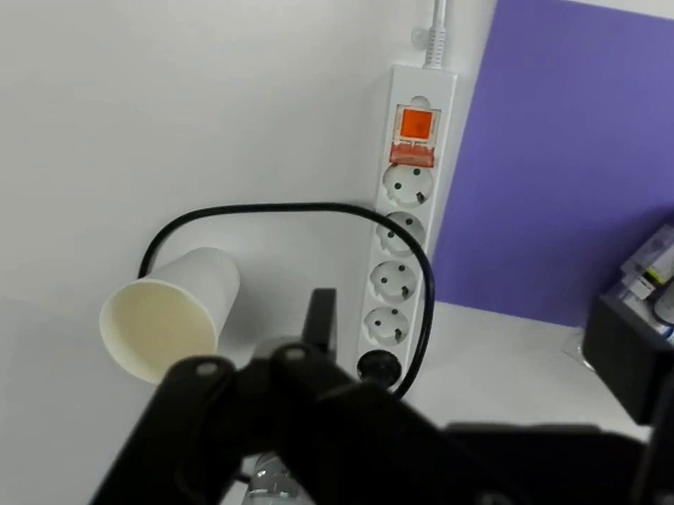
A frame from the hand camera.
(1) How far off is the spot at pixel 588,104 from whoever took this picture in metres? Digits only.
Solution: 0.396
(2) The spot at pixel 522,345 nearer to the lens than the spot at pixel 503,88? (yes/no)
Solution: no
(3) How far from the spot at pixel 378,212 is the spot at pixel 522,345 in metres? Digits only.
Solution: 0.195
